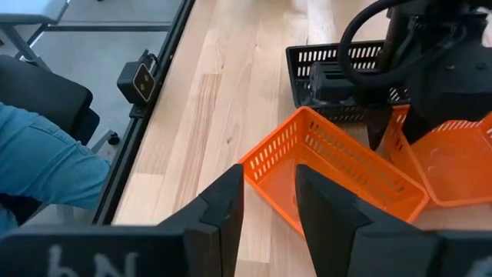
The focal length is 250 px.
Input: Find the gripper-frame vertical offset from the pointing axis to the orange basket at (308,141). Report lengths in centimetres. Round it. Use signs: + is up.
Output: -6
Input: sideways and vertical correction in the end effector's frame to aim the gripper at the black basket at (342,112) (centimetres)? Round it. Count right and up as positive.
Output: 11, -2
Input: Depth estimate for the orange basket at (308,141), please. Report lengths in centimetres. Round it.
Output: 31
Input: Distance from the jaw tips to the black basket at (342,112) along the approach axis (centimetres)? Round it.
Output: 20
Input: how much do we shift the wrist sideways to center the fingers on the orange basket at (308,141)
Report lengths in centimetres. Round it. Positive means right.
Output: 7
